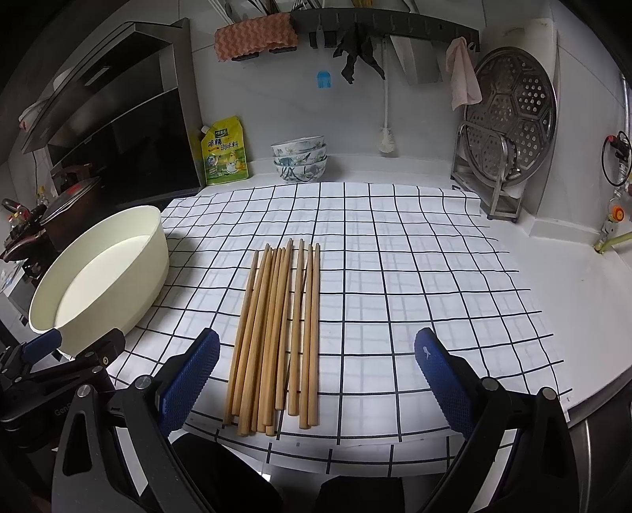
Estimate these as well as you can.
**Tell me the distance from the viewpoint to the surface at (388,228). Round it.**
37 cm

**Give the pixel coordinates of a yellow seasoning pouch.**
(223,158)

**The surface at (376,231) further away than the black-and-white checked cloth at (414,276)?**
Yes

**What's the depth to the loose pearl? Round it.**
Loose pearl not found

